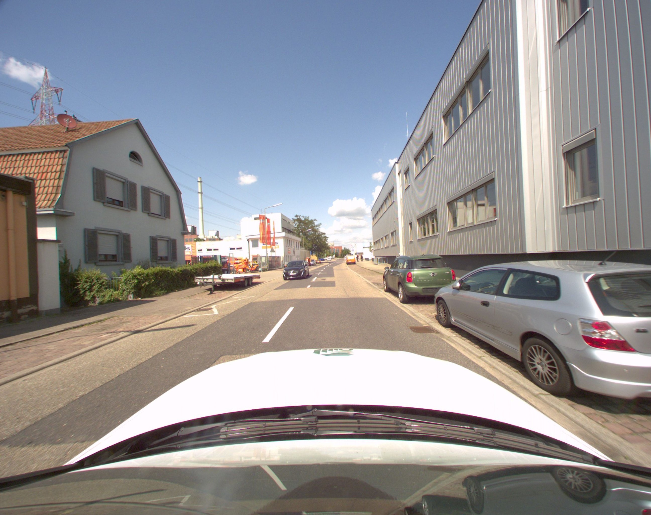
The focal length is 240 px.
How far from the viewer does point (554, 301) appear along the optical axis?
8.80 feet

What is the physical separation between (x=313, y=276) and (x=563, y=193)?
16.2 meters

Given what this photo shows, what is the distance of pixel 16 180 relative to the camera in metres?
6.91

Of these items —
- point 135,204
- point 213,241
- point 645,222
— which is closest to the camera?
point 645,222

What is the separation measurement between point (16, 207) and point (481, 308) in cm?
1203

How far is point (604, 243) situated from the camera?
618 centimetres

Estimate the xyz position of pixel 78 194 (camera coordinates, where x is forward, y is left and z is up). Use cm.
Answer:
(1148, 1184, 286)

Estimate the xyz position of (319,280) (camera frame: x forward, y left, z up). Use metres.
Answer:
(16.83, 0.75, -1.65)

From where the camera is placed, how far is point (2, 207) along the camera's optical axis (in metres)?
6.71

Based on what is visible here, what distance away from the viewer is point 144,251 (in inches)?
605

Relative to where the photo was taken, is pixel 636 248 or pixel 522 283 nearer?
pixel 522 283

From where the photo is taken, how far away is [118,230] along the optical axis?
1349cm

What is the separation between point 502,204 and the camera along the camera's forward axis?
8.85m

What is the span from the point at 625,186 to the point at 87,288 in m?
18.6

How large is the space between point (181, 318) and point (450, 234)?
12933mm

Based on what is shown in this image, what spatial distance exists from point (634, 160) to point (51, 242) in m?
15.9

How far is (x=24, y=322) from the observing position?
22.4 feet

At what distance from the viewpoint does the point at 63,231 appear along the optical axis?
10.8m

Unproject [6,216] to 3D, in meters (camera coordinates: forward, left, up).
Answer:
(6.78, 9.00, 1.08)

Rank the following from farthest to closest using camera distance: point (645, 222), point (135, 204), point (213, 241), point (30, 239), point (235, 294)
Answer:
point (213, 241)
point (135, 204)
point (235, 294)
point (30, 239)
point (645, 222)

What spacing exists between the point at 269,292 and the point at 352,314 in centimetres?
639

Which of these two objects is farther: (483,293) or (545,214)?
(545,214)

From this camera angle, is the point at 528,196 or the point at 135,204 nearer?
the point at 528,196
